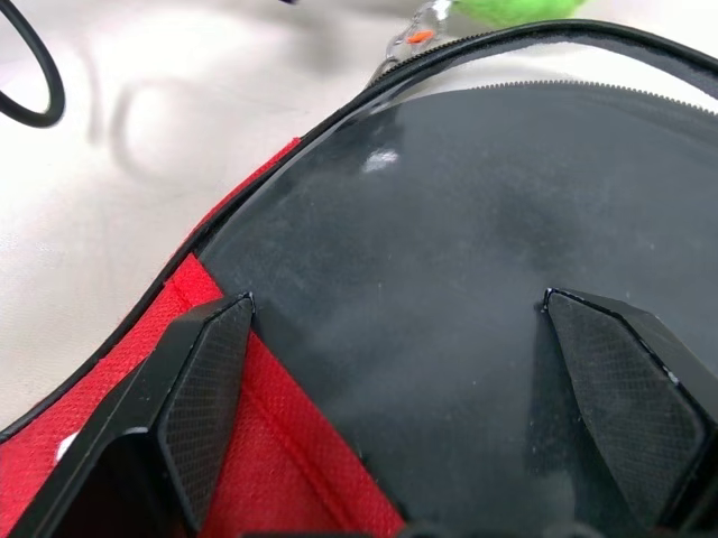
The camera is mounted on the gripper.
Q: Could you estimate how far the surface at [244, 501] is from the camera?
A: 8.2 cm.
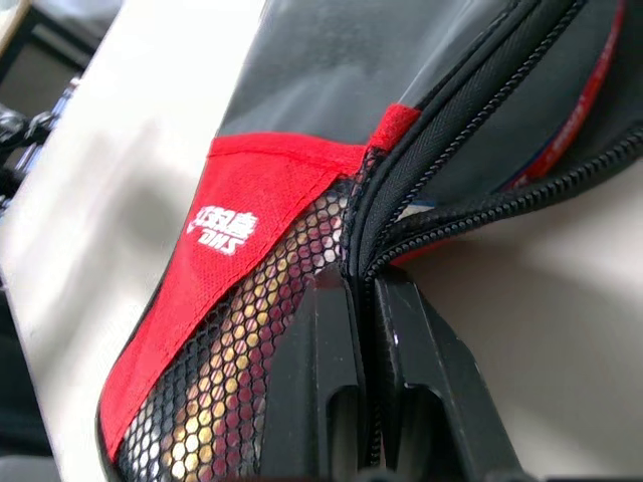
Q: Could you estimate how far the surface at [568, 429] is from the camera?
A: 9.0 cm.
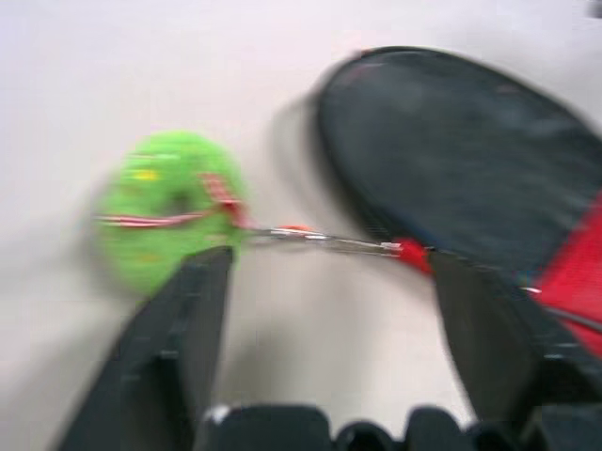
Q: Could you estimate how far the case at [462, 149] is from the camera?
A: 19.5 cm.
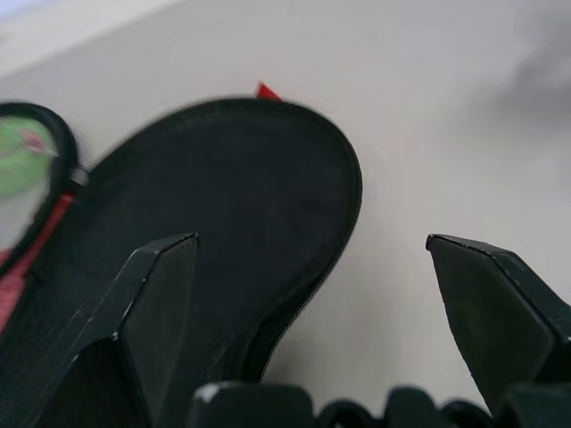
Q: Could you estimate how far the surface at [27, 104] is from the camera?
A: 29.7 cm.
